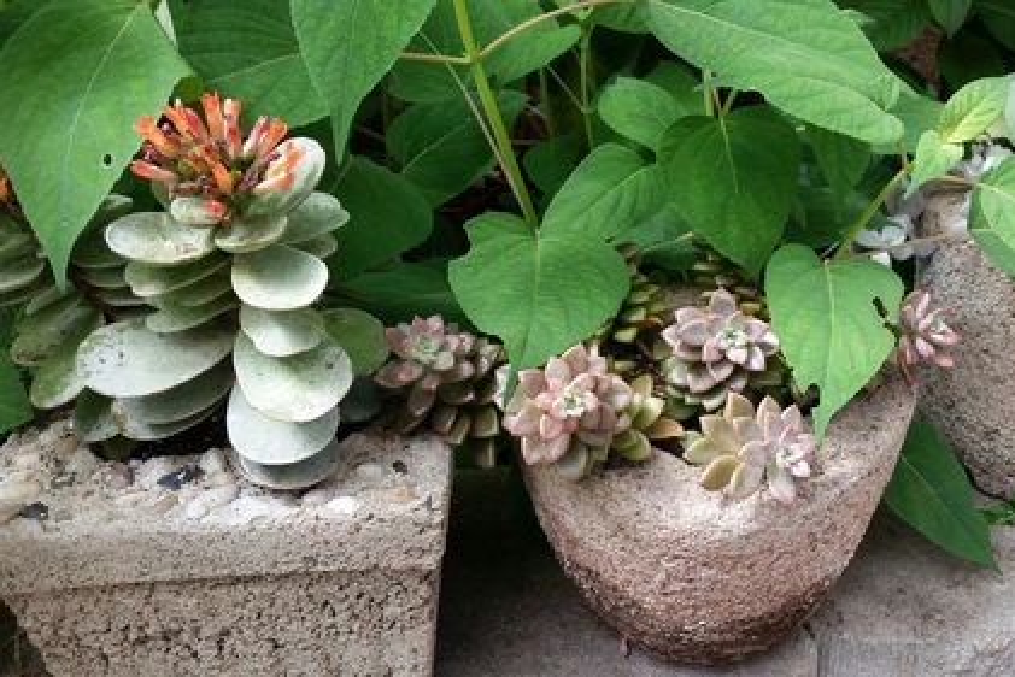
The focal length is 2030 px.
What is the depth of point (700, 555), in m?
1.017
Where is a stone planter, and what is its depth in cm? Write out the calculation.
Location: (717, 543)
Edges: (577, 581), (890, 475)
Apparent size = √((890 - 577)² + (581 - 475)²) = 330 px
Real size ≈ 17.0 cm
Depth = focal length · real size / apparent size = 2030 · 17.0 / 330 = 104.6 cm
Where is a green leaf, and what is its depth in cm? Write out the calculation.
Location: (832, 324)
Edges: (808, 249), (823, 439)
Apparent size = √((823 - 808)² + (439 - 249)²) = 191 px
Real size ≈ 9.5 cm
Depth = focal length · real size / apparent size = 2030 · 9.5 / 191 = 101.0 cm
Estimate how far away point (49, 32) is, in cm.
96.8
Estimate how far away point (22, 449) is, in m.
1.019
